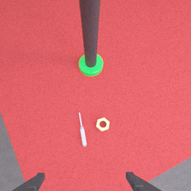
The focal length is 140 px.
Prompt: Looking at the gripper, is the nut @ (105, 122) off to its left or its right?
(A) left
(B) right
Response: B

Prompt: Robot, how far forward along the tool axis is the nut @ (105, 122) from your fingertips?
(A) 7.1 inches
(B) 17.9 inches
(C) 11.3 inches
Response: C

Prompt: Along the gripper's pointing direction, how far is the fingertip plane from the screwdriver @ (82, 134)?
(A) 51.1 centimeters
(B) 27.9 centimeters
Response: B

